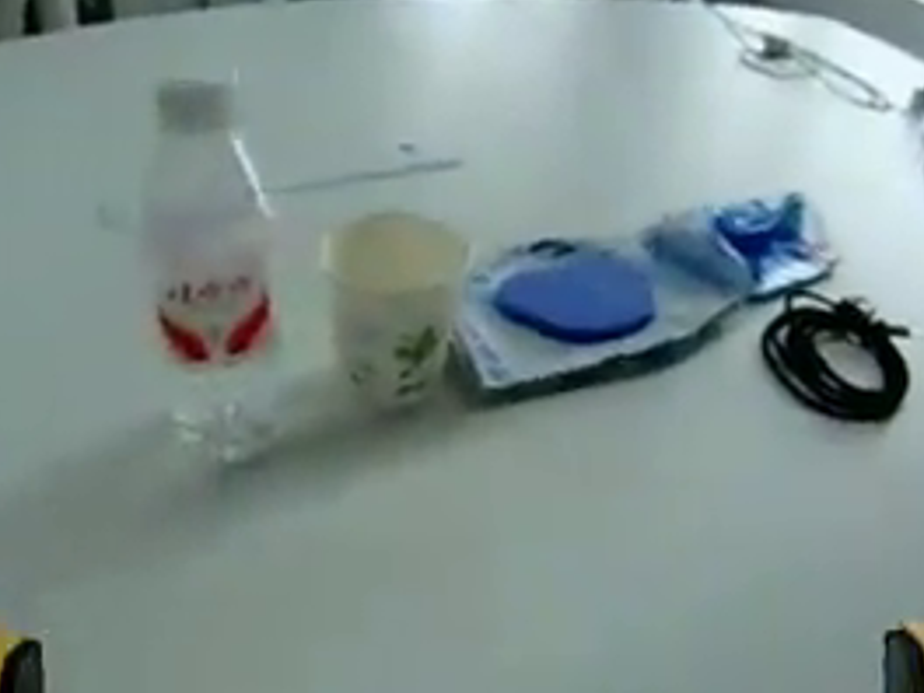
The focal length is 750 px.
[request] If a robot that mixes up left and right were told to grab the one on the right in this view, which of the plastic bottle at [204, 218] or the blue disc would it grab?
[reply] The plastic bottle
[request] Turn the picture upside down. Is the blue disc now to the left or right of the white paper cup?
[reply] Left
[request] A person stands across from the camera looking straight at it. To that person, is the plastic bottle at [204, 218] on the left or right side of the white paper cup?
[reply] Right
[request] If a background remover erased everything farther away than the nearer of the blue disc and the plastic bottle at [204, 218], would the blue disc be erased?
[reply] Yes
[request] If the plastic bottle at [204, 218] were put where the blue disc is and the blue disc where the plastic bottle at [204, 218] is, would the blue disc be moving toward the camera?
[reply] Yes
